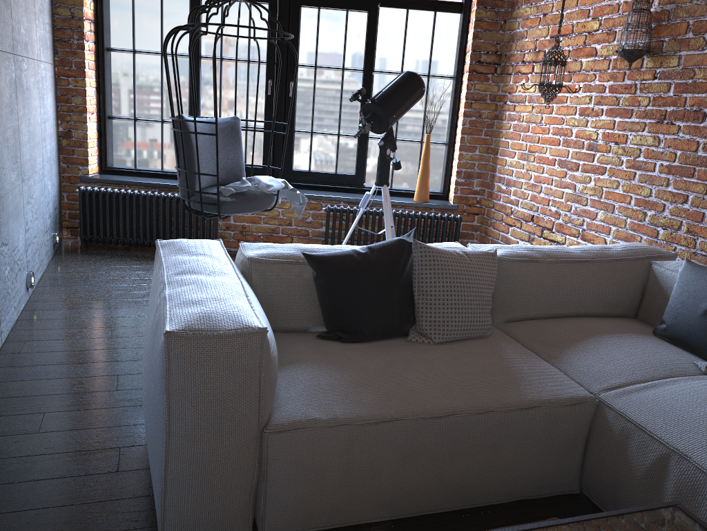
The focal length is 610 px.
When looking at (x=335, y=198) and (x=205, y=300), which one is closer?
(x=205, y=300)

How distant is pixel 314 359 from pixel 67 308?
2.04 meters

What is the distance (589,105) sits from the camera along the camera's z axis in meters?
3.72

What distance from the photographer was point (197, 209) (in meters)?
3.33

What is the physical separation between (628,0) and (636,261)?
1.57 metres

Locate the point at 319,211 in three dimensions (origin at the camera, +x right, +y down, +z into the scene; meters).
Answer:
(-0.27, -0.46, 4.92)

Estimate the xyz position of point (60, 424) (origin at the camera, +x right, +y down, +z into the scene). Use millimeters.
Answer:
(-1088, 573, 2273)

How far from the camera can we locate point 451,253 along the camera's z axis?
7.68 ft

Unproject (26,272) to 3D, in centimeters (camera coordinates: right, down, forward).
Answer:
(-185, 2, 347)

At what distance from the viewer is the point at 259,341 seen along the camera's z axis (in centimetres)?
159

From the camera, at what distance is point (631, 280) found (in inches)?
110

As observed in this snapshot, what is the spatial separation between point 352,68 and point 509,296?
9.56 ft

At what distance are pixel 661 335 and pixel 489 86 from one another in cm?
276

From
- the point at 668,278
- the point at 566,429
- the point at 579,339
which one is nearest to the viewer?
the point at 566,429

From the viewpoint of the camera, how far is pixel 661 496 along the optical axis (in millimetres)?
1747

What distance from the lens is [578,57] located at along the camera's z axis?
3.79 m

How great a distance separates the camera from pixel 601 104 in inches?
142

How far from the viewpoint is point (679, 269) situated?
2730mm

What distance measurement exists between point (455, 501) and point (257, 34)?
1638 inches

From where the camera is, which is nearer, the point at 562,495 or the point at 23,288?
the point at 562,495

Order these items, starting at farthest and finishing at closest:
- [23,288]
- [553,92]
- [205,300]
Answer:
[553,92]
[23,288]
[205,300]

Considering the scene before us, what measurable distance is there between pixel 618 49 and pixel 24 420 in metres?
3.34
